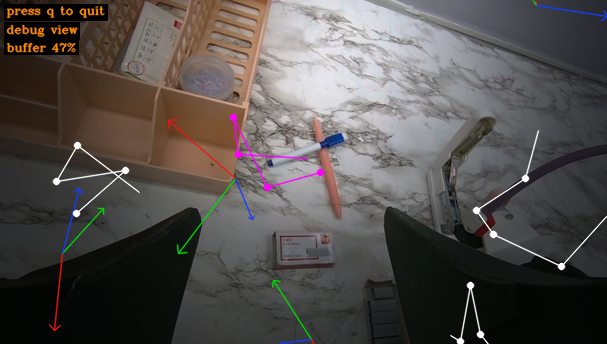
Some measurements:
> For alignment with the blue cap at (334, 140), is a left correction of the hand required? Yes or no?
no
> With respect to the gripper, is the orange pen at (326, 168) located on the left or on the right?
right
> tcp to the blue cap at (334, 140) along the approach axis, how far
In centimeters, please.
21
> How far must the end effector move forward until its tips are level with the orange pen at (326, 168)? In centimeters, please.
18
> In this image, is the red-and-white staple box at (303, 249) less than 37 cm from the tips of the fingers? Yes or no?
yes
